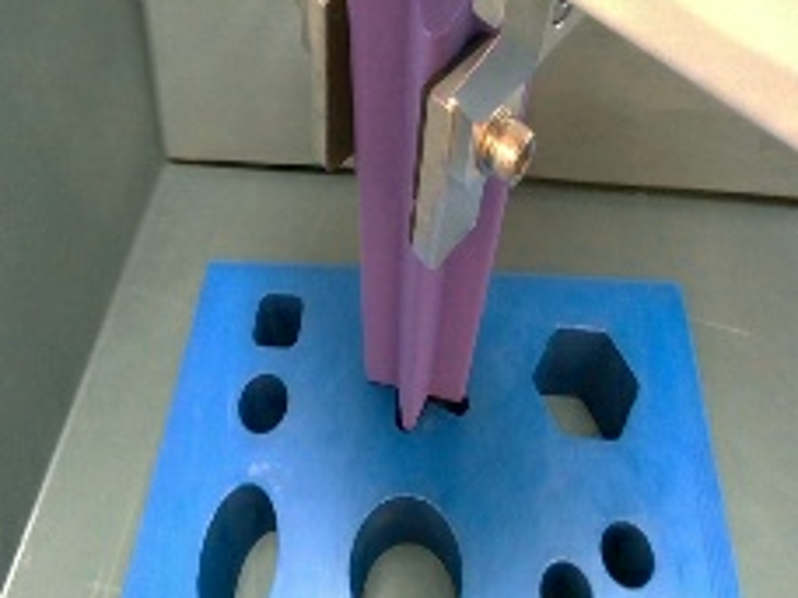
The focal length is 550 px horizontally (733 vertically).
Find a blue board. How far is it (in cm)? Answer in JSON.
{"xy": [596, 585], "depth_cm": 19.5}
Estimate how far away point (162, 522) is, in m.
0.221
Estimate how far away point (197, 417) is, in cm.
24.0
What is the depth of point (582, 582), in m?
0.198
